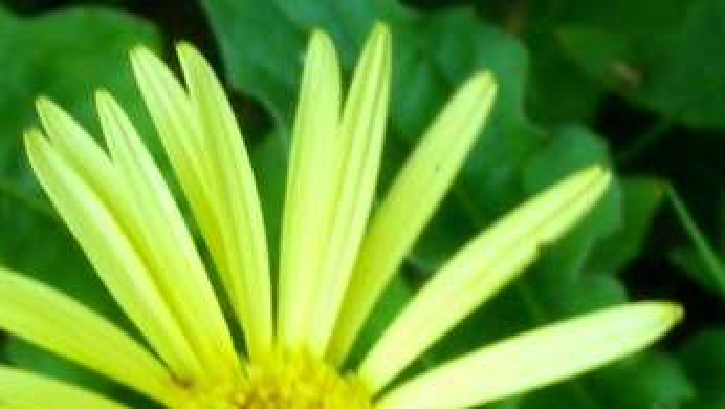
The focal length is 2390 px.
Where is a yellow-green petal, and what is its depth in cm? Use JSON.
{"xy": [350, 183], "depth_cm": 15.9}
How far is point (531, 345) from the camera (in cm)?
15.5
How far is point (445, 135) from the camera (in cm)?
15.9
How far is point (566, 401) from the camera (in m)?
0.187
